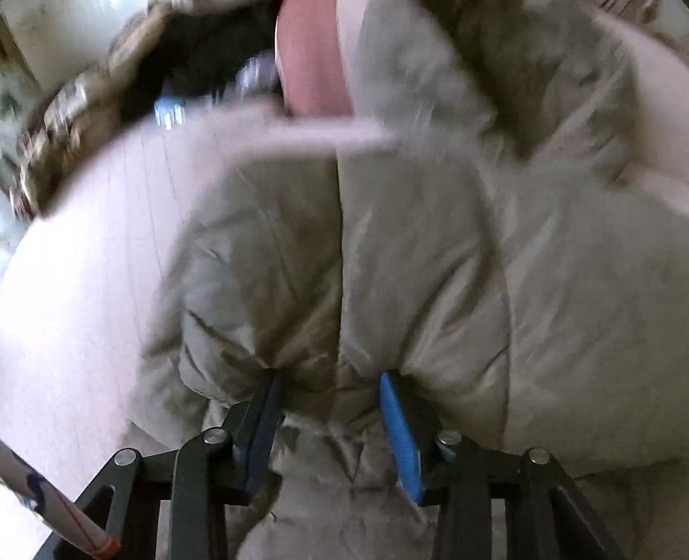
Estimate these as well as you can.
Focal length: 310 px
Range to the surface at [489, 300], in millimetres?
Looks like 140 millimetres.
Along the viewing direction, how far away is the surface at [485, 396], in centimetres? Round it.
Maybe 13 centimetres.
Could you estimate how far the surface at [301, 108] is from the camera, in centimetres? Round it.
It's about 36 centimetres away.
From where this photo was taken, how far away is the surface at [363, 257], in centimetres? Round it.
The camera is 15 centimetres from the surface at [363, 257].
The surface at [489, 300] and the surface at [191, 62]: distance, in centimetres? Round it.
Best guess: 56 centimetres.
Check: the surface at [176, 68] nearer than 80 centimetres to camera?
Yes.
